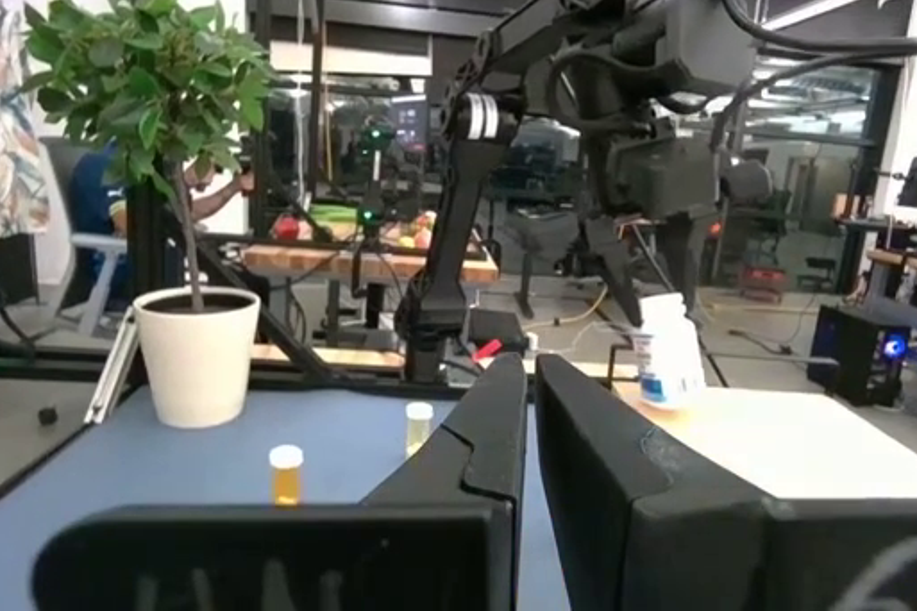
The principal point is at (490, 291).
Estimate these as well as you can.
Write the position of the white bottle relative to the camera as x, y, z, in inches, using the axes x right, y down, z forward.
(5.3, 2.4, 16.8)

